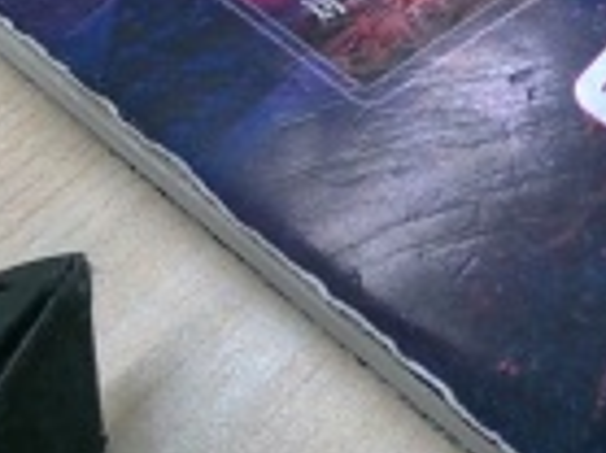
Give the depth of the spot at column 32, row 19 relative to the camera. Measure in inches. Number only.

4.9

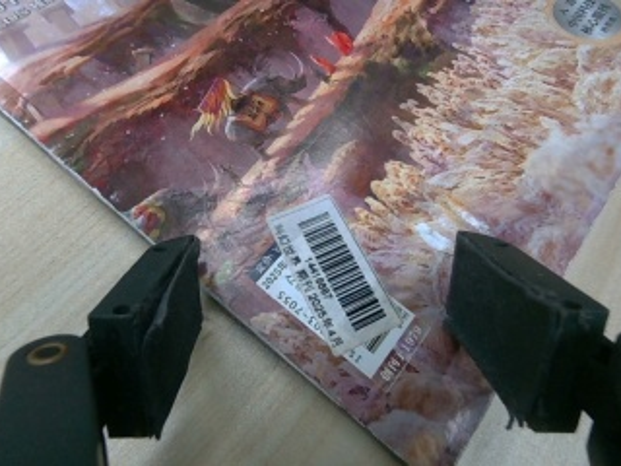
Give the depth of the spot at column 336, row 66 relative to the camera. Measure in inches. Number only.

5.4

